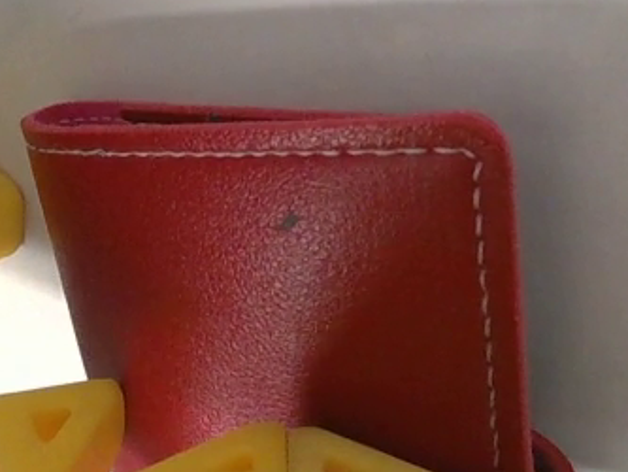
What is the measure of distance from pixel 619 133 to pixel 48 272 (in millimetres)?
108

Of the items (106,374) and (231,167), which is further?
(106,374)

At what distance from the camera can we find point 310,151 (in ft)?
0.260

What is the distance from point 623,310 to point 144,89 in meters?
0.072

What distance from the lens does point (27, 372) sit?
0.163 m

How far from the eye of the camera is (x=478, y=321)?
0.261 feet

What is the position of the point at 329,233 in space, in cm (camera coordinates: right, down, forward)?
(0.2, 0.0, 8.3)

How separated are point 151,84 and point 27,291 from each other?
64 mm

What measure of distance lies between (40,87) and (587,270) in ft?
0.298

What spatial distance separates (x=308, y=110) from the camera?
97 mm

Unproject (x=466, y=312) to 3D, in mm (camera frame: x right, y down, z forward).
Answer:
(16, 8, 80)

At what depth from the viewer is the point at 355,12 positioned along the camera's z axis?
3.45 inches

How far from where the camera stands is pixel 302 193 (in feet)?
0.269

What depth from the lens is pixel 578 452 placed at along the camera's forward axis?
9.7 centimetres

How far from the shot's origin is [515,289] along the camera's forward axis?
77 mm

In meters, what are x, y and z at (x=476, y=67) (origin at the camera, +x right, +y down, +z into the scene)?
(0.018, -0.019, 0.083)

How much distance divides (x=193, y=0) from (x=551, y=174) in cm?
5.2

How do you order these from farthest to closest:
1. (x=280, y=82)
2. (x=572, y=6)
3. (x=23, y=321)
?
(x=23, y=321) → (x=280, y=82) → (x=572, y=6)

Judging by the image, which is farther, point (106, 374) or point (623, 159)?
point (106, 374)

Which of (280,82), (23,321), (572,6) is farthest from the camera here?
(23,321)

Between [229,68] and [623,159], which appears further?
[229,68]

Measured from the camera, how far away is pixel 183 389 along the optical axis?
0.106 metres
